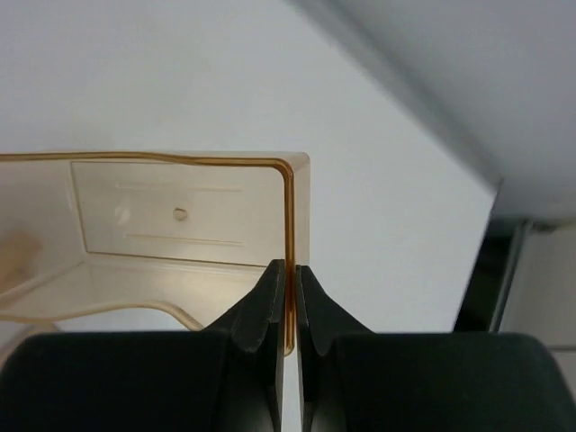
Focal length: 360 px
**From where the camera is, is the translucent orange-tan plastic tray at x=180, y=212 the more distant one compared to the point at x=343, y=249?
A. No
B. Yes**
A

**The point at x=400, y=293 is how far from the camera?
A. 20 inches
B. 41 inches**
A

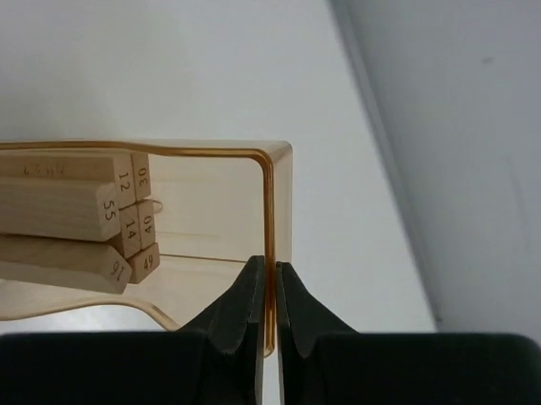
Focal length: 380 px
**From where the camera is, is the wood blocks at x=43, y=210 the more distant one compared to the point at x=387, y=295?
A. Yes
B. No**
B

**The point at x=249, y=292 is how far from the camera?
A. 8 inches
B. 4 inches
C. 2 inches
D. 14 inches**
B

